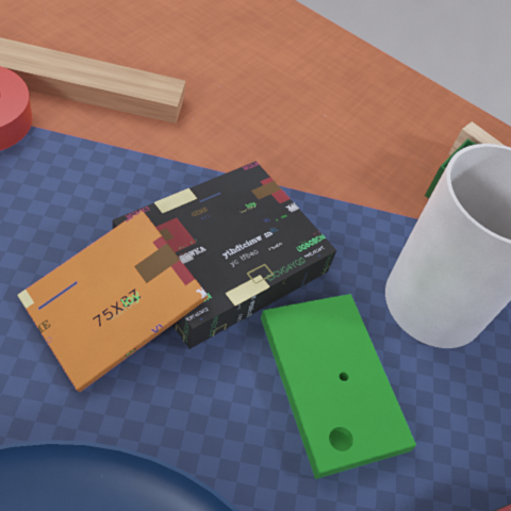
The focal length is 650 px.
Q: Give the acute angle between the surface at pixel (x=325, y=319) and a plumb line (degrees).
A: Around 90 degrees
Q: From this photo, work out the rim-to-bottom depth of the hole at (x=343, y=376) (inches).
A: Around 0.3 inches
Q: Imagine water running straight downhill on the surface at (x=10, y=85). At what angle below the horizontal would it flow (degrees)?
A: Around 0 degrees
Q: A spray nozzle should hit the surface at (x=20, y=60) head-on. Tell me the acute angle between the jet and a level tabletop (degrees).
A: Around 90 degrees
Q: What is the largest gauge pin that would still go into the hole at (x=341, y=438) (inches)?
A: Around 0.5 inches
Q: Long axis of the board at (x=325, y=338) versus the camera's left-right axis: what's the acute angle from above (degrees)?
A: Around 73 degrees
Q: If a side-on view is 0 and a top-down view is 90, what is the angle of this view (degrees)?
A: Around 53 degrees
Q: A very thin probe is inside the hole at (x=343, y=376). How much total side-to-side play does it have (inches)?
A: Around 0.2 inches
